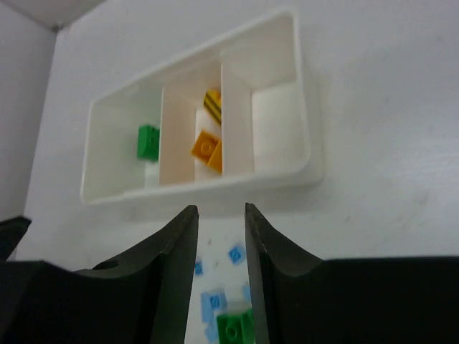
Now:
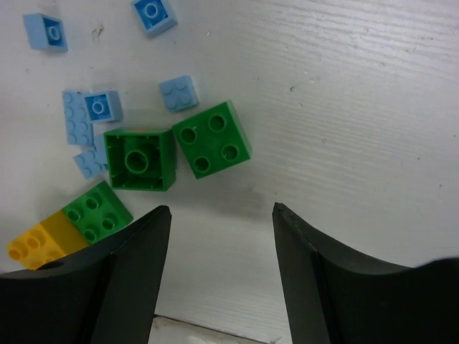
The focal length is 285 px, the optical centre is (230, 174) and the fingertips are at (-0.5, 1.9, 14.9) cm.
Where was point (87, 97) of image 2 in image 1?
[210, 297]
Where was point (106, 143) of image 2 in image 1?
[217, 323]
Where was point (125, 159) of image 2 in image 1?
[226, 332]
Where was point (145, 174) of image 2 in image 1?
[235, 340]
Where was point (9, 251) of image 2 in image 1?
out of view
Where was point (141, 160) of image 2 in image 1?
[234, 331]
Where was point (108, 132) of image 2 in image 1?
[217, 316]
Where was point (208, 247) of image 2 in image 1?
out of view
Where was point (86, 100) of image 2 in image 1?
[209, 298]
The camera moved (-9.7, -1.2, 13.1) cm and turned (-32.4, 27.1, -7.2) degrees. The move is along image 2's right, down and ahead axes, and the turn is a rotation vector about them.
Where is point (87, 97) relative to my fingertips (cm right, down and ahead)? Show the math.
In image 1: (210, 297)
Lens distortion: small
With the camera's turn undone = (210, 297) rotated by (32.4, -27.1, 7.2) degrees = (55, 118)
Disparity in x = 55 - 87 = -32 px
Pixels from centre = 55 - 230 = -175 px
Depth = (focal length * move right - pixels from centre * move ahead) / disparity = (285 * (-9.7) - (-175) * 13.1) / (-32) = (-2764.5 - (-2292.5)) / (-32) = -472 / (-32) = 14.8 cm
Right of the camera = (x - centre x) * depth / focal length = (87 - 230) * 14.8 / 285 = -7.4 cm
Down from the camera = (y - centre y) * depth / focal length = (97 - 174) * 14.8 / 285 = -4.0 cm
Offset = (right, down, depth) - fingertips = (-7.4, -4.0, 14.8) - (-0.5, 1.9, 14.9) = (-6.9, -5.9, -0.1) cm
Would closing now pinch that exact spot? no
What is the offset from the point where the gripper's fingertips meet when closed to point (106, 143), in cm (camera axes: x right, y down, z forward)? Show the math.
In image 1: (217, 323)
Lens distortion: small
With the camera's turn undone = (217, 323) rotated by (32.4, -27.1, 7.2) degrees = (65, 144)
Disparity in x = 65 - 106 = -41 px
Pixels from centre = 65 - 230 = -165 px
Depth = (focal length * move right - pixels from centre * move ahead) / disparity = (285 * (-9.7) - (-165) * 13.1) / (-41) = (-2764.5 - (-2161.5)) / (-41) = -603 / (-41) = 14.7 cm
Right of the camera = (x - centre x) * depth / focal length = (106 - 230) * 14.7 / 285 = -6.4 cm
Down from the camera = (y - centre y) * depth / focal length = (143 - 174) * 14.7 / 285 = -1.6 cm
Offset = (right, down, depth) - fingertips = (-6.4, -1.6, 14.7) - (-0.5, 1.9, 14.9) = (-5.9, -3.5, -0.2) cm
Would closing now pinch that exact spot? no
